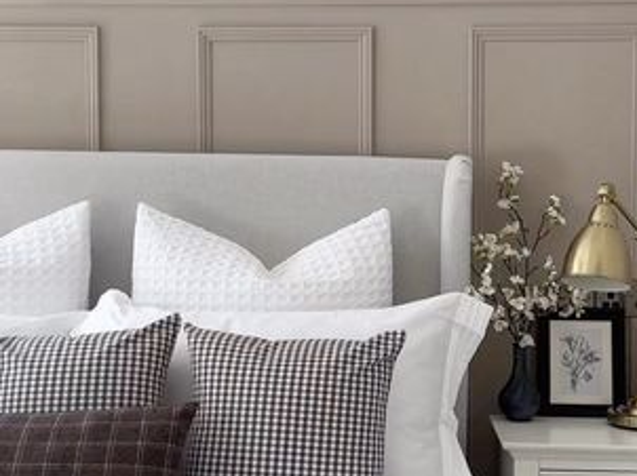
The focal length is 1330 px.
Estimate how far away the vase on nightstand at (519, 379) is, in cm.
331.2
